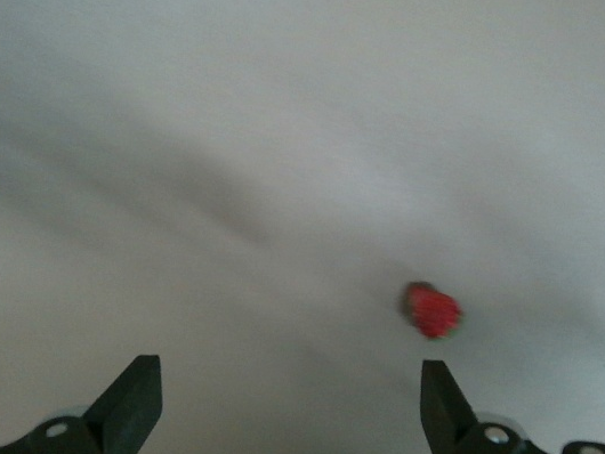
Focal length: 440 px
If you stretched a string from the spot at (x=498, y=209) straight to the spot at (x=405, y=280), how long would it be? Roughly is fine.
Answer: roughly 0.08 m
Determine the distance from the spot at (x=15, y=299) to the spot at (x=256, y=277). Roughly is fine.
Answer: roughly 0.14 m
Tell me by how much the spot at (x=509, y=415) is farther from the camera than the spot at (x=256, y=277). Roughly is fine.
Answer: roughly 0.06 m
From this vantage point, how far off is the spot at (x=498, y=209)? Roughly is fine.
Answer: roughly 0.28 m
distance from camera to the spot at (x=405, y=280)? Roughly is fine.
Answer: roughly 0.28 m
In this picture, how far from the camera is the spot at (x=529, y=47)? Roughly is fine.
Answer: roughly 0.25 m
